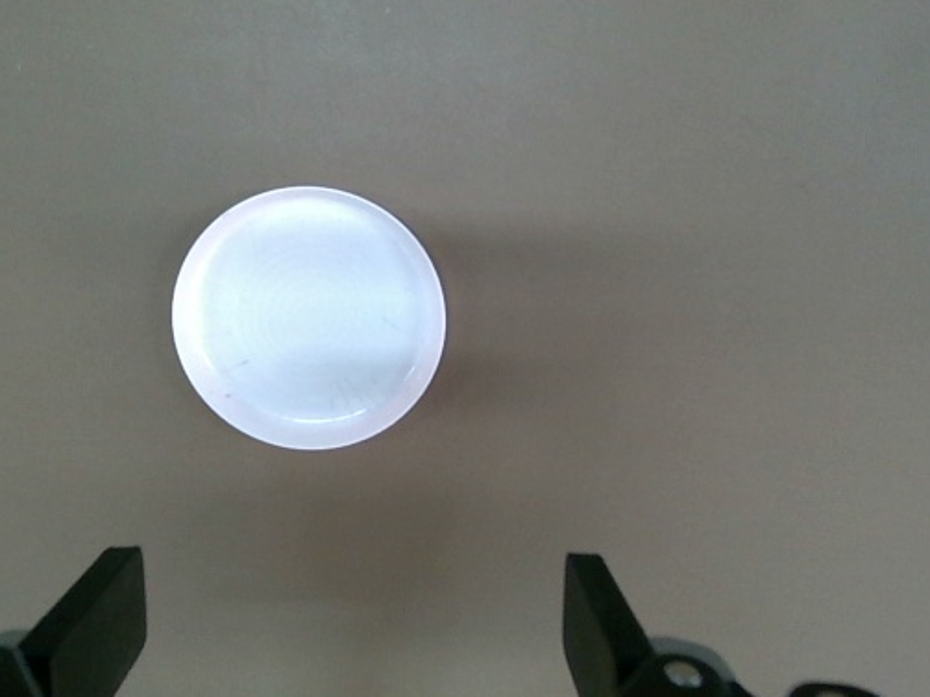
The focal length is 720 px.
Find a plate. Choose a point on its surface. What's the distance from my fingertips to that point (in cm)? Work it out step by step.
Where the fingertips would meet: at (360, 570), depth ≈ 16.4 cm
Plate: at (305, 296), depth ≈ 50.0 cm
Ahead = object depth − fingertip depth = 50.0 − 16.4 = 33.6 cm
Right of the fingertips ≈ -6.0 cm
Down from the fingertips ≈ -6.9 cm
Total distance = √(ahead² + right² + down²) = √(33.6² + (-6.0)² + (-6.9)²) = 34.8 cm
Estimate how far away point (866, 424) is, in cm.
53.5
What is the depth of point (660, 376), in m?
0.521
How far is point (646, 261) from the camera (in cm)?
50.1
